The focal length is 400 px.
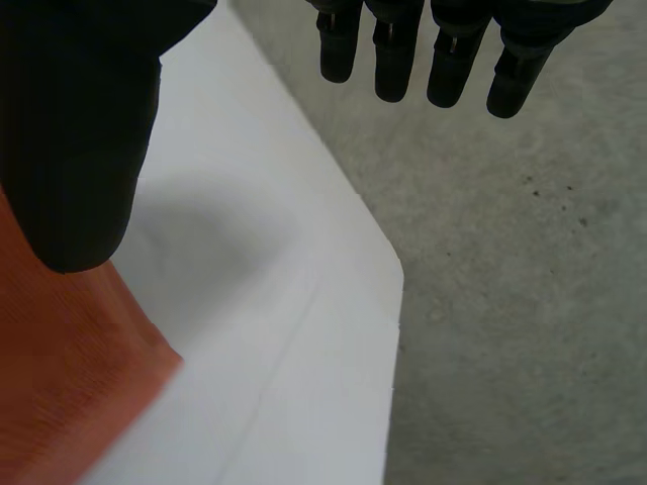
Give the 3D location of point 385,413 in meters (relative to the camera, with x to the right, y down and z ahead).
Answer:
(0.056, 0.150, 0.341)

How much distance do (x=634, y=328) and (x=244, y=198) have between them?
0.597 metres

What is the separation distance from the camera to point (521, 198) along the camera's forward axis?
21.30 inches

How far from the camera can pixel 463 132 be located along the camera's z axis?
20.73 inches

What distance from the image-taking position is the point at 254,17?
53.4cm

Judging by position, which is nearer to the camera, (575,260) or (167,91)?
(167,91)

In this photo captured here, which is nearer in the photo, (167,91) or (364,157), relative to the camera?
(167,91)

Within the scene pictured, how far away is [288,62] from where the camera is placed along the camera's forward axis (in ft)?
1.792

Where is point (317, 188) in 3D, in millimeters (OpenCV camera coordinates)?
(-2, -59, 468)

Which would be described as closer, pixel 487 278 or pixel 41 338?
pixel 41 338

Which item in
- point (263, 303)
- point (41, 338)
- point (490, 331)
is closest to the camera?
point (41, 338)

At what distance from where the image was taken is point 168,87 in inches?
12.12

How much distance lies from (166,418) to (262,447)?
0.063 meters

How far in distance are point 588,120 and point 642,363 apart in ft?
1.239

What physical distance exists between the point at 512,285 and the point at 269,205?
422mm

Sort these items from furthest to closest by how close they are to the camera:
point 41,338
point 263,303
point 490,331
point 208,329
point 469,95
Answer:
point 490,331
point 469,95
point 263,303
point 208,329
point 41,338

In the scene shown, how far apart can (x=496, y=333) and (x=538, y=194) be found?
23.3 centimetres

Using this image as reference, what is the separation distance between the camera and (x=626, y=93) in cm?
46.4

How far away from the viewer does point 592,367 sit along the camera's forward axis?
611 millimetres

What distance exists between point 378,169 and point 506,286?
0.262m

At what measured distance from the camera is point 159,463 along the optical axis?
0.551ft

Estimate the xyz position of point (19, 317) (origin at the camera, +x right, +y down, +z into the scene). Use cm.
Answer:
(-11.2, 2.9, 14.8)

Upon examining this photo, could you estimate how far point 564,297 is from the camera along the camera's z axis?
58.0 centimetres
